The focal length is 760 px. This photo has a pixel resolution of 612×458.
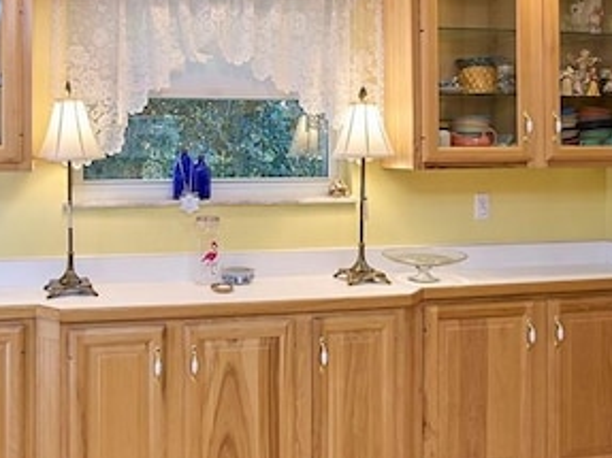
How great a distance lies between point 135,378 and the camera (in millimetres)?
2570

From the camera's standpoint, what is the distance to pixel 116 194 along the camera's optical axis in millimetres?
3023

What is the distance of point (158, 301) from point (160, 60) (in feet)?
3.07

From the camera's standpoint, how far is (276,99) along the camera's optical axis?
126 inches

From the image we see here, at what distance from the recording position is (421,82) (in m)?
3.07

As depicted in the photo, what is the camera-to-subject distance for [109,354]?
8.33 feet

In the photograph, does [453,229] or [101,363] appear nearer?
[101,363]

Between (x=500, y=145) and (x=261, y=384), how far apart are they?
1.39 metres

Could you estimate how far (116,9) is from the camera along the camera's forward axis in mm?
2818

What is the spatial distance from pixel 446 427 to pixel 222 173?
135cm

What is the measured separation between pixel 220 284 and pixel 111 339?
515 mm

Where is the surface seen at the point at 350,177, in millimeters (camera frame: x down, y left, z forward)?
(-222, -186, 3330)

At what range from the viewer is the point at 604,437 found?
10.8 feet

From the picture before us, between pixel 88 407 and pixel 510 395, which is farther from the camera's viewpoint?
pixel 510 395

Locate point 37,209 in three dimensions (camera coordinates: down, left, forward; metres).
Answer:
(-0.08, 1.06, 2.91)

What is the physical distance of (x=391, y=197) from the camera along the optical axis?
3.36 metres

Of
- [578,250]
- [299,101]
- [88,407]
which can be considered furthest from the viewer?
[578,250]

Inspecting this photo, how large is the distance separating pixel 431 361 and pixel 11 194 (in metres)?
1.75

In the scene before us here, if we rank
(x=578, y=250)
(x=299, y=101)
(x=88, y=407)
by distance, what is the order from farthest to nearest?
1. (x=578, y=250)
2. (x=299, y=101)
3. (x=88, y=407)

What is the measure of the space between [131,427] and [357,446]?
839 mm

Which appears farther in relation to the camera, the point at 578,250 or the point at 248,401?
the point at 578,250

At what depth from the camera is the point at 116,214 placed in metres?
3.00

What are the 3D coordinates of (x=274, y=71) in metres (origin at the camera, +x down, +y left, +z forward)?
(-0.63, 0.13, 3.03)
